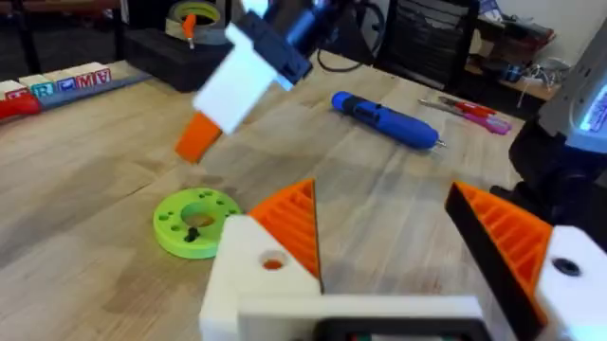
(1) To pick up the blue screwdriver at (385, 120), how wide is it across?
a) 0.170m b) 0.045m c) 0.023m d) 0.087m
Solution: b
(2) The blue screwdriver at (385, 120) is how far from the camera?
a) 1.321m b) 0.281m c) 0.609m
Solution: c
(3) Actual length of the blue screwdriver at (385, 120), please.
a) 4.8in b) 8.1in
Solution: b
